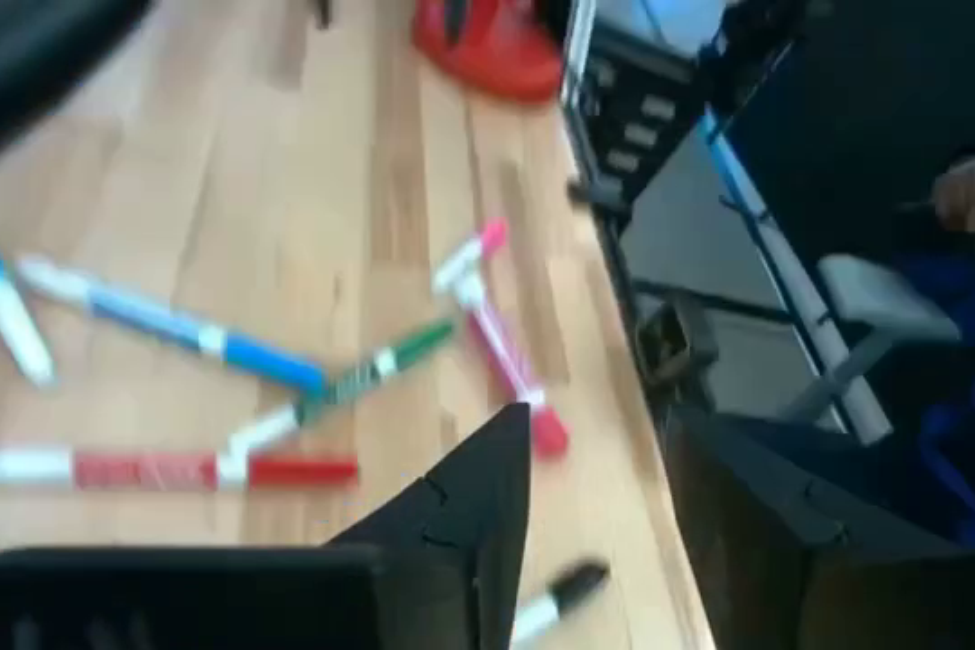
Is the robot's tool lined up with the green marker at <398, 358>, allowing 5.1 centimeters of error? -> no
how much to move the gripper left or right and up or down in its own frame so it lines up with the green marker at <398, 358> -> left 9.1 centimeters, down 6.5 centimeters
